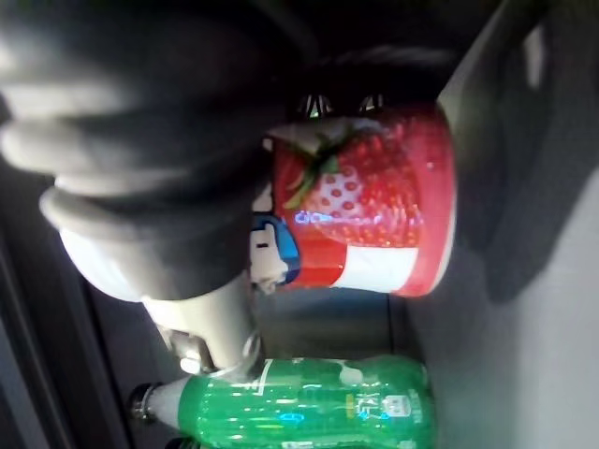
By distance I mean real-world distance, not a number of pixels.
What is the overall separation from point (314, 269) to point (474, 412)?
10.1cm

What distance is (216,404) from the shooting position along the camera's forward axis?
0.674 ft

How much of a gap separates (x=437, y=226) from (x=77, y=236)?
0.335 ft

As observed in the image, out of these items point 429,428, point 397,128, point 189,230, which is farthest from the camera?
point 429,428

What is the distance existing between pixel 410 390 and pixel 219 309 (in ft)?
0.583

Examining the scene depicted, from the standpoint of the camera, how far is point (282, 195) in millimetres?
97

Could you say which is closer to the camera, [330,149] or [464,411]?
[330,149]

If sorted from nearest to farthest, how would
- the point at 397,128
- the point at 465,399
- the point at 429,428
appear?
1. the point at 397,128
2. the point at 465,399
3. the point at 429,428

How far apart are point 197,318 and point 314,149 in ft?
0.213

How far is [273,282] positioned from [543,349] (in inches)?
3.13

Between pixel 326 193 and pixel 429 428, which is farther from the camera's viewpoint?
pixel 429 428

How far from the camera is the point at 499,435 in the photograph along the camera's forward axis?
0.102m

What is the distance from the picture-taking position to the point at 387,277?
0.340 feet

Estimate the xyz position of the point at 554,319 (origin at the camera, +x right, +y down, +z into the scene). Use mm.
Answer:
(64, 21, 69)

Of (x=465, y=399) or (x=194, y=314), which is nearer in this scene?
(x=194, y=314)

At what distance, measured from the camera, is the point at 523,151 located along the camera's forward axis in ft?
0.254

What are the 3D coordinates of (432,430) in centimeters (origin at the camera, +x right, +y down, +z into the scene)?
(9.2, 12.8, 18.5)

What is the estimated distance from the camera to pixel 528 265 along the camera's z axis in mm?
79

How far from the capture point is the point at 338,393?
0.654 ft

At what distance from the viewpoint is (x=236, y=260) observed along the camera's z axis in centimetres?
7.3

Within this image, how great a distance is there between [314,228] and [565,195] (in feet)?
0.213

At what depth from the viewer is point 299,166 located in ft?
0.317

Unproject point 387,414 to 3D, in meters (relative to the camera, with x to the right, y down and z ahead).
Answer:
(0.064, 0.120, 0.189)
